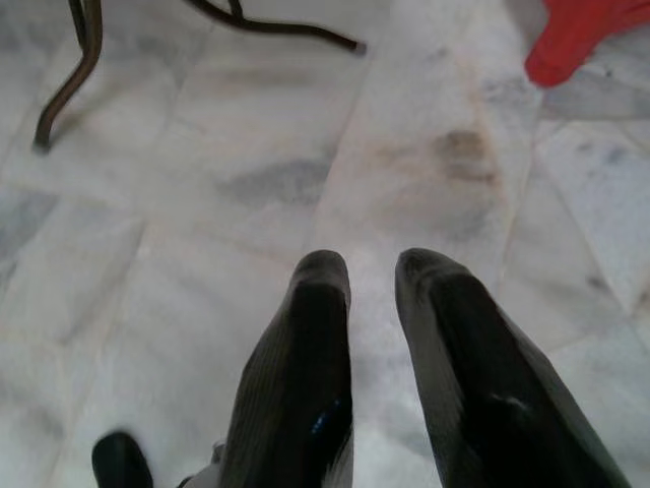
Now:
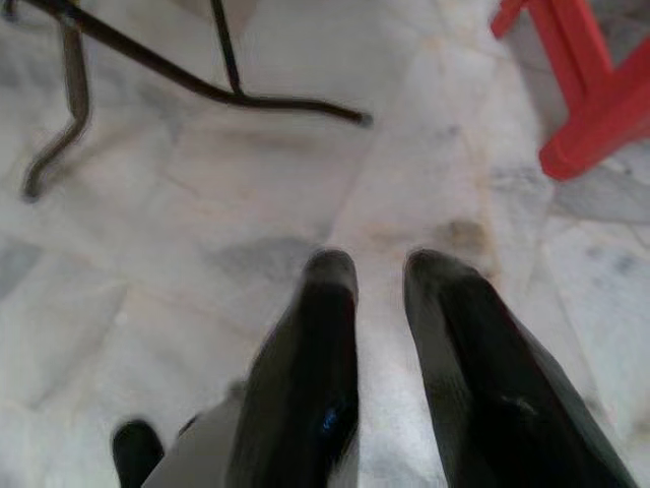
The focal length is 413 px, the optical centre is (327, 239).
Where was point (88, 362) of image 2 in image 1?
[114, 295]
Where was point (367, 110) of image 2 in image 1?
[360, 38]
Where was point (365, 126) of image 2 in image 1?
[360, 55]
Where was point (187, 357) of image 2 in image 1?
[210, 280]
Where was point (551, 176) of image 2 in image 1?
[538, 83]
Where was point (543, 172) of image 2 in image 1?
[530, 80]
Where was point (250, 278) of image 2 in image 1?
[263, 201]
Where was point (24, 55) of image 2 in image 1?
[19, 21]
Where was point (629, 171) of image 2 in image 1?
[609, 73]
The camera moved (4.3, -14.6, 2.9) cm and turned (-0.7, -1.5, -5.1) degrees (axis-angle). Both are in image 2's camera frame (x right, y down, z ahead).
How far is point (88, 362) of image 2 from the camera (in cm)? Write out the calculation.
In image 1: (114, 295)
Lens distortion: small
Corrected for the turn = (114, 295) rotated by (0.7, 1.5, 5.1) degrees = (124, 271)
Parallax in y = 271 - 362 = -91 px
Pixels from centre = 271 - 239 = 32 px
Depth = (focal length * move down - pixels from centre * move ahead) / parallax = (413 * (-14.6) - 32 * 2.9) / (-91) = (-6029.8 - 92.8) / (-91) = -6122.6 / (-91) = 67.3 cm
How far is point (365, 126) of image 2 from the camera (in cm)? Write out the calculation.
In image 1: (360, 55)
Lens distortion: small
Corrected for the turn = (360, 55) rotated by (0.7, 1.5, 5.1) degrees = (388, 53)
Parallax in y = 53 - 126 = -73 px
Pixels from centre = 53 - 239 = -186 px
Depth = (focal length * move down - pixels from centre * move ahead) / parallax = (413 * (-14.6) - (-186) * 2.9) / (-73) = (-6029.8 - (-539.4)) / (-73) = -5490.4 / (-73) = 75.2 cm
